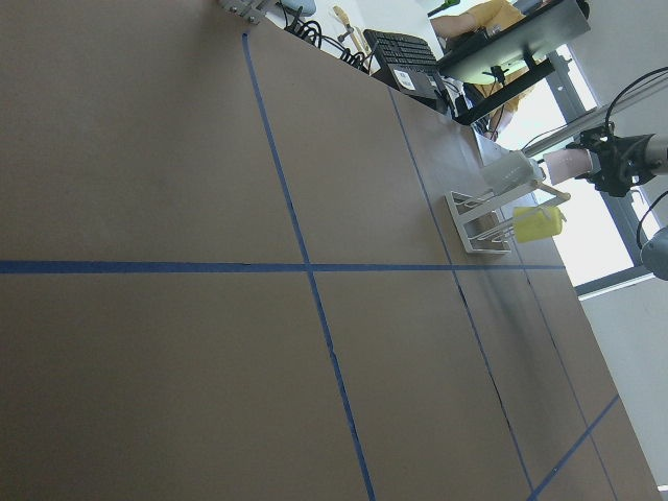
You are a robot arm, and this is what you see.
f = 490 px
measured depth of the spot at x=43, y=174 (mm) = 384
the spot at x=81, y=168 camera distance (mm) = 410
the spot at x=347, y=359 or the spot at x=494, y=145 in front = spot at x=347, y=359
